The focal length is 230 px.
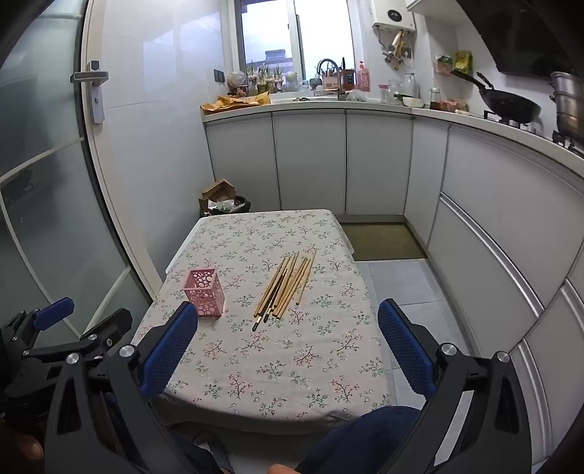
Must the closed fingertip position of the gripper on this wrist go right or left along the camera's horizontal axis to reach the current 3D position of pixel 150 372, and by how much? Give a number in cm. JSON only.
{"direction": "left", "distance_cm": 5.6}

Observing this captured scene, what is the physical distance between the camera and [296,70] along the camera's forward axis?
1436 mm

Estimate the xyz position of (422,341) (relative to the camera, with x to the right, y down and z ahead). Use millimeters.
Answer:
(59, 44, 78)

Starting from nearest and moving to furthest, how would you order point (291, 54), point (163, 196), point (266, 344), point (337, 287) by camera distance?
point (266, 344) → point (337, 287) → point (163, 196) → point (291, 54)

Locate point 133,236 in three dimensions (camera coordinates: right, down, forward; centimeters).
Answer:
(-42.2, -1.4, 51.4)

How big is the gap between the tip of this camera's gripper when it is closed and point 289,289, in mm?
464

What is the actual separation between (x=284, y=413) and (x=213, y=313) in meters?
0.300

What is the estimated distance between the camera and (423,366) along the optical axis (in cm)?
6.9

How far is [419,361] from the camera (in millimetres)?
72

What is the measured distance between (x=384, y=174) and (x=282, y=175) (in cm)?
60.8

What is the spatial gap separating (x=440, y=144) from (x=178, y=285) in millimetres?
1180

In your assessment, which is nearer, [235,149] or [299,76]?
[235,149]

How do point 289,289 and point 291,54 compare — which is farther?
point 291,54

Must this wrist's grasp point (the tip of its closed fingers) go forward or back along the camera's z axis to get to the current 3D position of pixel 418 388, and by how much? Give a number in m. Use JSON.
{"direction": "back", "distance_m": 0.061}

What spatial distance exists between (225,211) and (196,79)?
80.1 centimetres

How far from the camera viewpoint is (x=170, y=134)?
2.721ft

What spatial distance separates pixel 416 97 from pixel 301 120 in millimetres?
968

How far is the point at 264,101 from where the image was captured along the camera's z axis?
1215 millimetres

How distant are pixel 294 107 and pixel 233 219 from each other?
2.204 feet

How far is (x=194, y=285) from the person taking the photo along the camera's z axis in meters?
0.526

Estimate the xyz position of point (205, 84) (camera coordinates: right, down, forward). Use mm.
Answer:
(-499, -953, 1055)

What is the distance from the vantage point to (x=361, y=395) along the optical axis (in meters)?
0.324

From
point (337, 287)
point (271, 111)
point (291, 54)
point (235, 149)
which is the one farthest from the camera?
point (291, 54)

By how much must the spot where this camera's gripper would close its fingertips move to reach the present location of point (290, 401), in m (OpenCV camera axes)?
(0.004, 0.253, 0.205)

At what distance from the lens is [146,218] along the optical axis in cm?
72.7

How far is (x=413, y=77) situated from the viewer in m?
1.129

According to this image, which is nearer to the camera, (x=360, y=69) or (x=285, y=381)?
(x=285, y=381)
